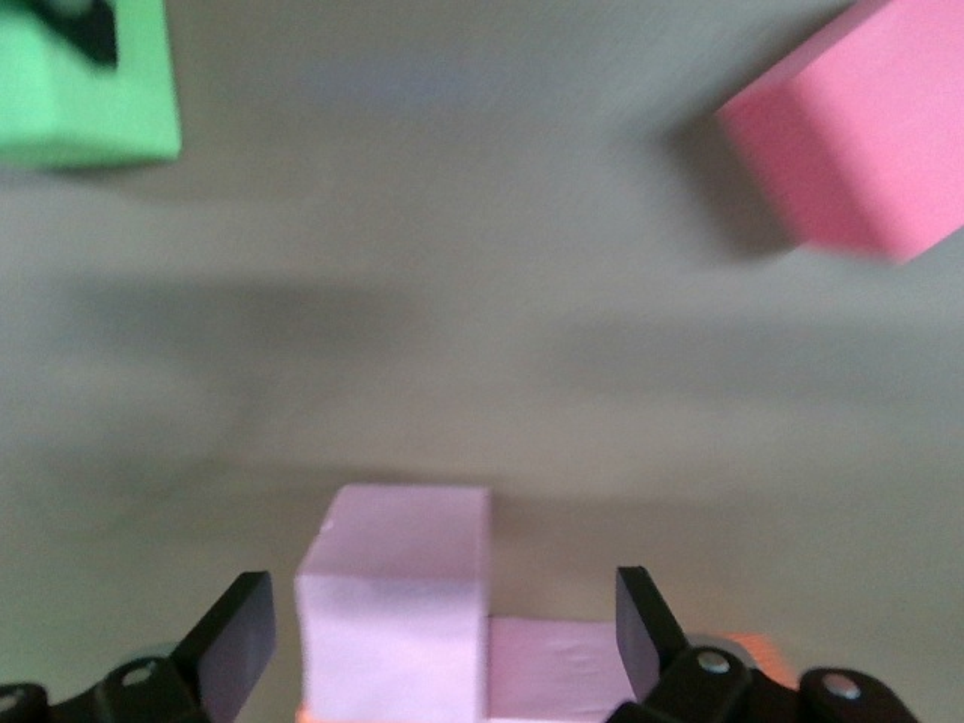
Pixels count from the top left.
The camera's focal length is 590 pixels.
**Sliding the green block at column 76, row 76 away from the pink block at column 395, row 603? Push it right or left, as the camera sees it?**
left

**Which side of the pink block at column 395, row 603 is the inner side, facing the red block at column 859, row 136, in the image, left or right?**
right

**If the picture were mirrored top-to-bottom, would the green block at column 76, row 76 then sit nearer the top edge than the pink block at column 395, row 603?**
no

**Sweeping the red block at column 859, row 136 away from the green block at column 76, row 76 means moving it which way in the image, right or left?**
right

